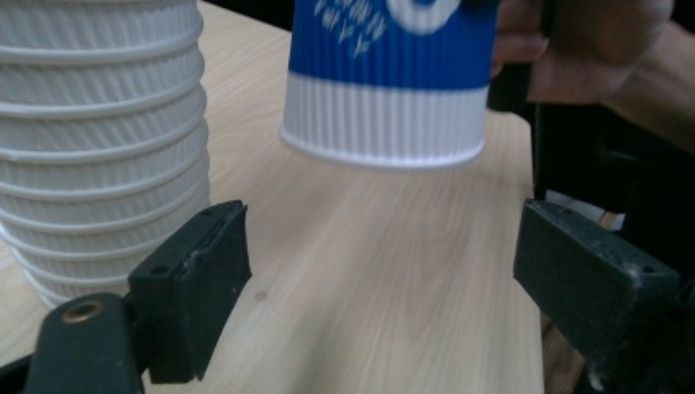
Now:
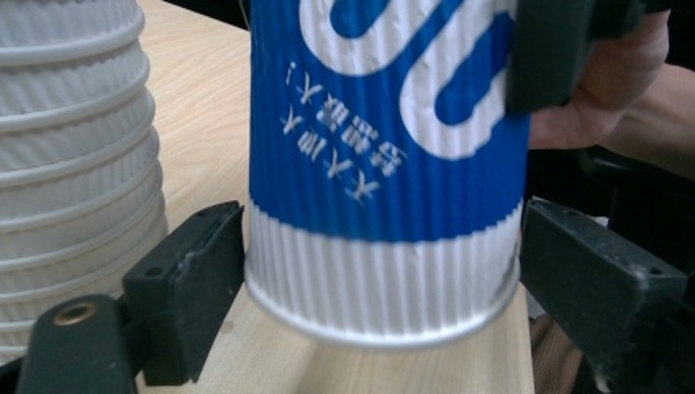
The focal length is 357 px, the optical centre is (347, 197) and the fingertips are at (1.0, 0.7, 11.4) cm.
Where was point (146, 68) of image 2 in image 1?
[202, 66]
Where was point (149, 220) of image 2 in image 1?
[198, 198]
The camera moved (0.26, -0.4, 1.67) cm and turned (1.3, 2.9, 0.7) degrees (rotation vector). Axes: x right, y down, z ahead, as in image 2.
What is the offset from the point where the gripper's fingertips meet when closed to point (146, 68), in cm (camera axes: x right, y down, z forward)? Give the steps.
Same point in image 1: (202, 66)
Lens distortion: small
Corrected for the turn = (202, 66) rotated by (-1.3, -2.9, -0.7) degrees = (180, 74)
Shift in x = 180 − 146 = 34 px
Pixels from centre = 180 − 347 = -167 px
Depth = (focal length × move right − pixels from centre × move ahead) ÷ shift = (357 × 0.26 − (-167) × 1.67) ÷ 34 = (92.82 − (-278.89)) ÷ 34 = 371.71 ÷ 34 = 10.9 cm
Right of the camera = (x − centre x) × depth ÷ focal length = (146 − 347) × 10.9 ÷ 357 = -6.1 cm
Down from the camera = (y − centre y) × depth ÷ focal length = (68 − 197) × 10.9 ÷ 357 = -3.9 cm
Offset = (right, down, depth) − fingertips = (-6.1, -3.9, 10.9) − (1.0, 0.7, 11.4) = (-7.1, -4.6, -0.5) cm
Between the fingers? no
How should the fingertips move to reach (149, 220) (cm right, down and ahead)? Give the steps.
Same point in image 1: (198, 198)
Lens distortion: small
Corrected for the turn = (198, 198) rotated by (-1.3, -2.9, -0.7) degrees = (176, 208)
Shift in x = 176 − 149 = 27 px
Pixels from centre = 176 − 347 = -171 px
Depth = (focal length × move right − pixels from centre × move ahead) ÷ shift = (357 × 0.26 − (-171) × 1.67) ÷ 27 = (92.82 − (-285.57)) ÷ 27 = 378.39 ÷ 27 = 14.0 cm
Right of the camera = (x − centre x) × depth ÷ focal length = (149 − 347) × 14.0 ÷ 357 = -7.8 cm
Down from the camera = (y − centre y) × depth ÷ focal length = (220 − 197) × 14.0 ÷ 357 = 0.9 cm
Offset = (right, down, depth) − fingertips = (-7.8, 0.9, 14.0) − (1.0, 0.7, 11.4) = (-8.8, 0.2, 2.6) cm
Between the fingers? no
